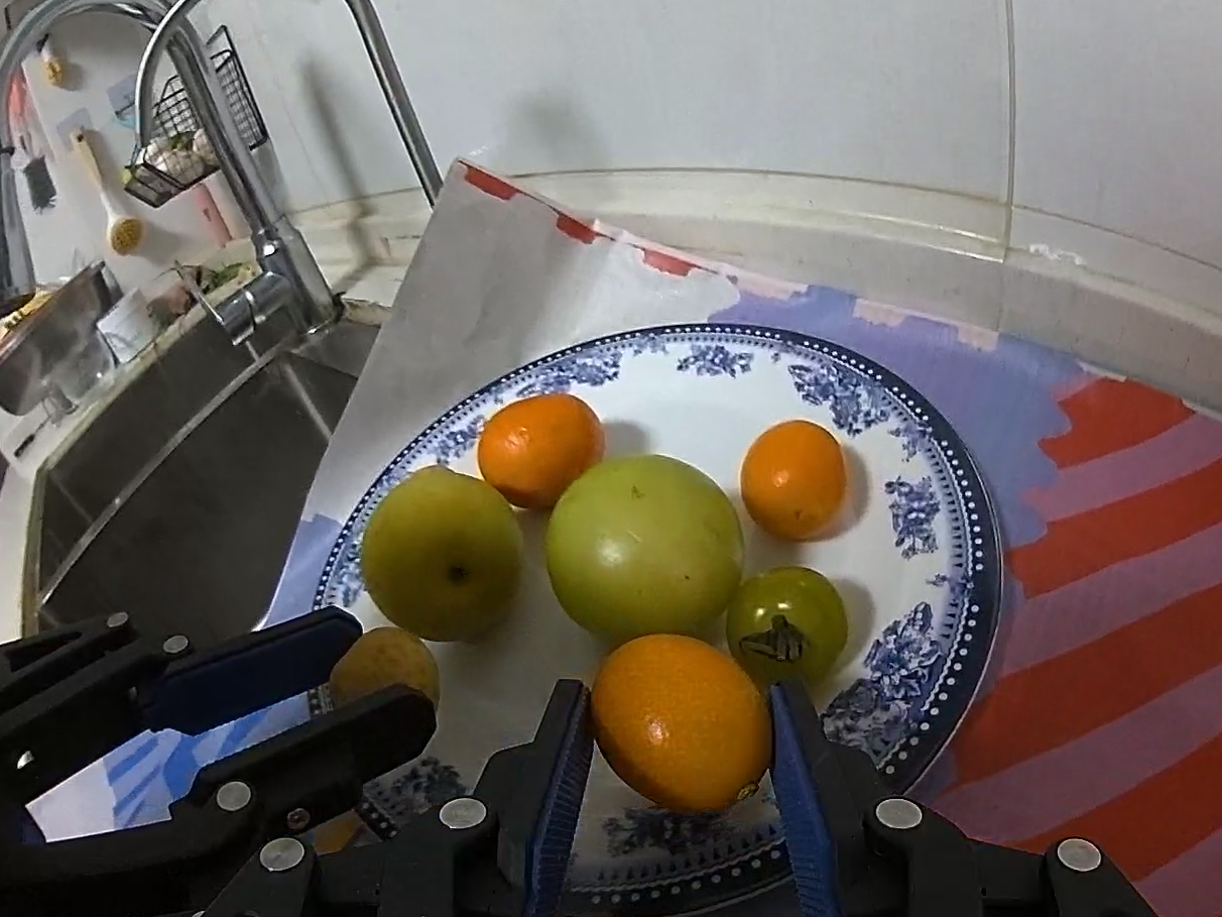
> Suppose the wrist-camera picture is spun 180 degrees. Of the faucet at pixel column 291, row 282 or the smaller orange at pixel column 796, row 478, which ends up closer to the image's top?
the smaller orange
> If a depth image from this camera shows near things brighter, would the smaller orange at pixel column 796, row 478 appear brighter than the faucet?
yes
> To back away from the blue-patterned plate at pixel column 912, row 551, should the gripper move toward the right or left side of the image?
left
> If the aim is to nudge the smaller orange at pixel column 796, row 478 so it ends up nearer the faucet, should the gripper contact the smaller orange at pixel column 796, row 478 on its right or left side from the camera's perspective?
right
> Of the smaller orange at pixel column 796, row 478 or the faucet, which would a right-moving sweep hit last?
the smaller orange
